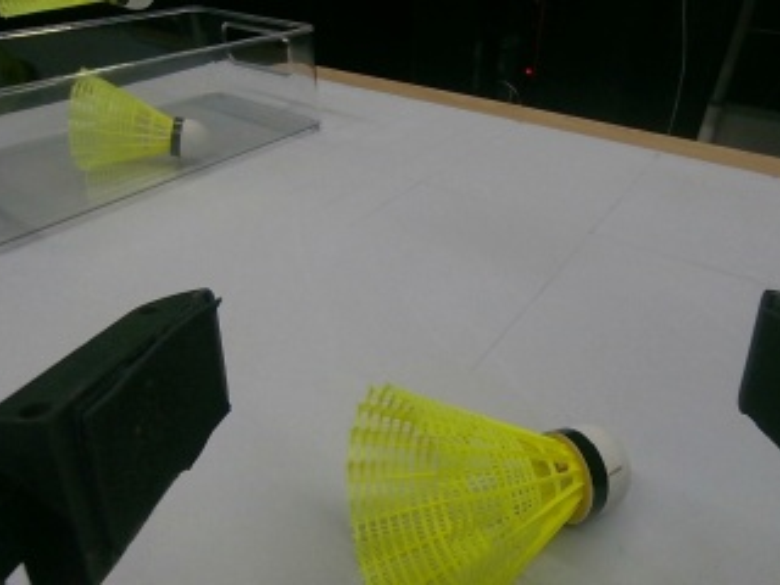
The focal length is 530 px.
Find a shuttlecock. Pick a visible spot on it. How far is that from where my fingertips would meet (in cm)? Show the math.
Where the fingertips would meet: at (479, 323), depth ≈ 11.2 cm
Shuttlecock: at (120, 130), depth ≈ 30.5 cm
Forward = object depth − fingertip depth = 30.5 − 11.2 = 19.3 cm
Right of the fingertips ≈ -19.2 cm
Down from the fingertips ≈ -10.0 cm
Total distance = √(forward² + right² + down²) = √(19.3² + (-19.2)² + (-10.0)²) = 29.0 cm
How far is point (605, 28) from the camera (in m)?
1.481
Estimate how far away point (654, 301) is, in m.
0.254
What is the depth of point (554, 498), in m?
0.138
